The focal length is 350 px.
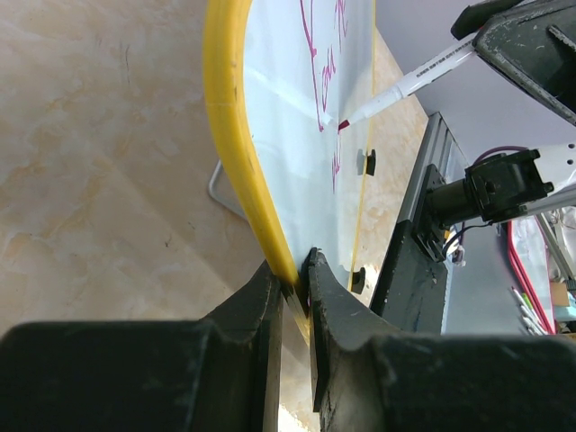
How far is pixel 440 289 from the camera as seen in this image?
0.491m

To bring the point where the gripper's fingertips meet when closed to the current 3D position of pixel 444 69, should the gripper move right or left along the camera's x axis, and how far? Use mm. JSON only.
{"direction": "right", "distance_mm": 73}

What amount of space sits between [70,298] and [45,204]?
0.051m

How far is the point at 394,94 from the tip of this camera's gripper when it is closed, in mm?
100

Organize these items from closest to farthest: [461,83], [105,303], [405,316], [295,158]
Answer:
[295,158] → [105,303] → [405,316] → [461,83]

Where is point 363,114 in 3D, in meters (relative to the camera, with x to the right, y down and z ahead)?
(0.037, -0.054, 0.186)

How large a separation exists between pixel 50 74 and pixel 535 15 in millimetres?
255

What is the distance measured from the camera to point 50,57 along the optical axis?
206mm

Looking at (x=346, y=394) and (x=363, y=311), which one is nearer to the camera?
(x=346, y=394)

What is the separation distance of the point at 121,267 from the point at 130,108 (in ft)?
0.353

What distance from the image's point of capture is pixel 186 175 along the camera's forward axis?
25.2 centimetres

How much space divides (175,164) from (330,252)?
0.428 ft

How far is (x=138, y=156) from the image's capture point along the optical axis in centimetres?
22.9

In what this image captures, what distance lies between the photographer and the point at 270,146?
8.7 centimetres

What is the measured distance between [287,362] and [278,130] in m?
0.224

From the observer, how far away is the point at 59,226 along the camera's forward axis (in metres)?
0.185

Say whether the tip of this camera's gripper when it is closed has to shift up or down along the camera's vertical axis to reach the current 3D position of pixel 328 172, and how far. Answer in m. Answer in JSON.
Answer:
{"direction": "up", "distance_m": 0.040}

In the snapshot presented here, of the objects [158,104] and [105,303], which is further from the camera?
[158,104]

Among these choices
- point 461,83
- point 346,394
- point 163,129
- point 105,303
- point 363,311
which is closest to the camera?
point 346,394

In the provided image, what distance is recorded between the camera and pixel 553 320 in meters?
0.890

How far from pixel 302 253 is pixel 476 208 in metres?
0.454

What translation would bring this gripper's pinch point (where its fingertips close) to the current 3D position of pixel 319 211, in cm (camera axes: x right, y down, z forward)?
(1.1, -2.1, 0.4)

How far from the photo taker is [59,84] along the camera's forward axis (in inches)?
8.08

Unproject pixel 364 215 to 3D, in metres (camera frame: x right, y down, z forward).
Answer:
(0.084, -0.001, 0.416)

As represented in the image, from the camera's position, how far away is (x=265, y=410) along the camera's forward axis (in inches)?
2.84

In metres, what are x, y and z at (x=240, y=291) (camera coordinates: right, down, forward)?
(-0.015, 0.022, 0.102)
